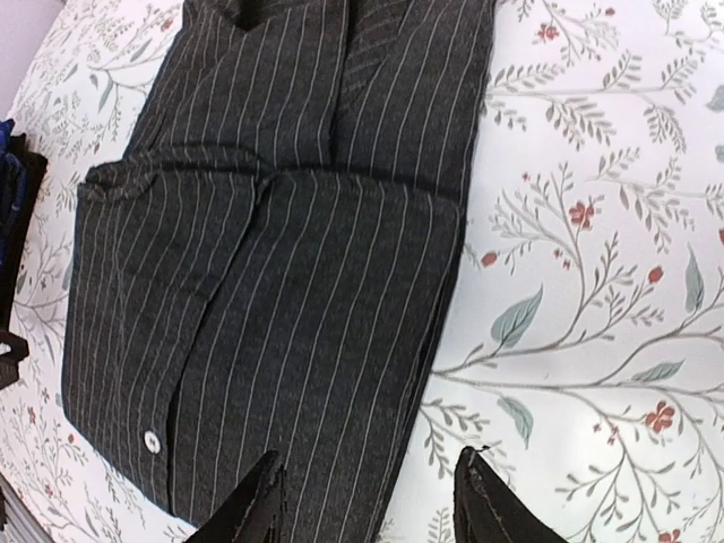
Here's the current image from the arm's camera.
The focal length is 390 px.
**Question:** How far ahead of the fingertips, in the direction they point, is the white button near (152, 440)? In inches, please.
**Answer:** 2.0 inches

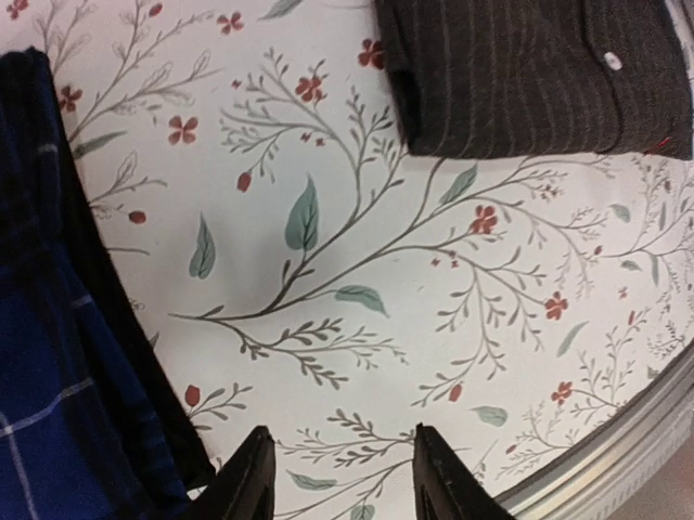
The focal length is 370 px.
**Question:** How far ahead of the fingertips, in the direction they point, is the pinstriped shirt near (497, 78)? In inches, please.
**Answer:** 3.3 inches

